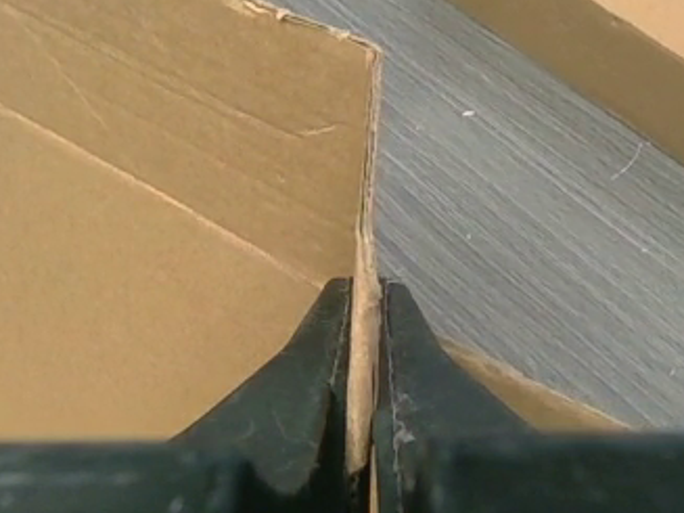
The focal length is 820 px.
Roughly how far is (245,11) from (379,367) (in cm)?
5.9

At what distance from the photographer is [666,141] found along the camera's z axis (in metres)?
0.393

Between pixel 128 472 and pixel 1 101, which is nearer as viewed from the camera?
pixel 128 472

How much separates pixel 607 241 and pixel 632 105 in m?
0.075

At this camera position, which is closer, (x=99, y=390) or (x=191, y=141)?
(x=191, y=141)

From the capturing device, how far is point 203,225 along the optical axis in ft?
0.540

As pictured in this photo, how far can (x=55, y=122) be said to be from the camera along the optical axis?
0.170 meters

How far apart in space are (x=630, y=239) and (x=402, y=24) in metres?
0.178

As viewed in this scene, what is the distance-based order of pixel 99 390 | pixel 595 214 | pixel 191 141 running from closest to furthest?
pixel 191 141 < pixel 99 390 < pixel 595 214

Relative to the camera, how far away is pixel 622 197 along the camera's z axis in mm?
386

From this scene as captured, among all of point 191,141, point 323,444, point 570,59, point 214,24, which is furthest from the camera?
point 570,59

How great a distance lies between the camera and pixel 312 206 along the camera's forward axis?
0.475 feet

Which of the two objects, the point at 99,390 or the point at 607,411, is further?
the point at 607,411

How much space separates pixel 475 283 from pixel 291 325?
20.9cm

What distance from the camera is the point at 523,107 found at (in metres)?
0.418

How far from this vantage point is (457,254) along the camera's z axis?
37.3cm

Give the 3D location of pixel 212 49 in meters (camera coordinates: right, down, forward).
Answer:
(-0.021, -0.034, 0.133)

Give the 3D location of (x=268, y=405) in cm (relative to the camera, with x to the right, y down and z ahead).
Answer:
(-0.8, 1.6, 9.1)

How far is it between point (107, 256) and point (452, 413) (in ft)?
0.397

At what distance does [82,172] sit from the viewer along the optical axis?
175mm

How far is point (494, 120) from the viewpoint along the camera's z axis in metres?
0.415

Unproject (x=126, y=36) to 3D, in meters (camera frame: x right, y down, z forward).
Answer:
(-0.038, -0.039, 0.143)

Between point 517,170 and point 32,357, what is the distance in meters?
0.248
